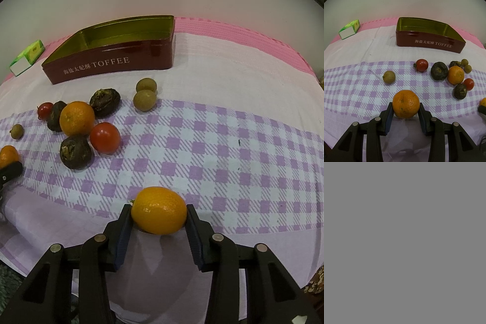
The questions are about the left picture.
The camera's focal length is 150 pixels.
Give me the range from the camera to the cloth-covered table at x=233, y=149. (in centimeters) Tell me briefly. -> Roughly 14.8 centimetres from the viewpoint.
depth from camera for the oval orange kumquat at x=159, y=210
(in centimeters) Tell me briefly. -> Maybe 10.0 centimetres.
What is the depth value of the spot at x=223, y=165 (centimeters)? Tell me briefly. -> It's about 14.2 centimetres away.
If I'm looking through this camera, how far away is the spot at x=85, y=83 (centimeters)? Tell me briefly. -> It's about 20.2 centimetres away.
Which is at less depth: the spot at x=168, y=88 or the spot at x=165, y=237? Tell me briefly. -> The spot at x=165, y=237 is closer to the camera.
Need depth of the spot at x=58, y=95 from the camera. (in centimeters) Tell me briefly. -> It's 19.8 centimetres away.
Along the viewing direction, how far away is the spot at x=233, y=196 (centimeters)? Tell me briefly. -> Somewhere near 13.0 centimetres.
